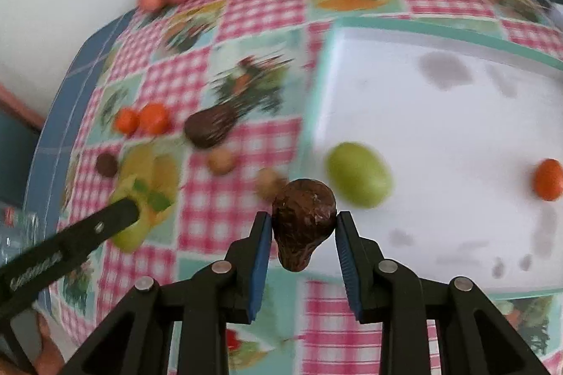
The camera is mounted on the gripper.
For it to be horizontally centred in the picture, the small orange fruit at column 126, row 120 would have to travel to the right.
For the small orange fruit at column 126, row 120 to get to the green fruit at column 358, row 174, it must be dragged across the image to the right.
The answer for where the green fruit at column 358, row 174 is vertically in the image relative to the white tray at column 463, row 112 is down.
the depth move for the small orange fruit at column 126, row 120 to reach the green fruit at column 358, row 174, relative to the camera, is closer
In order to be centred horizontally, the white tray at column 463, row 112 would have to be shifted to the left.
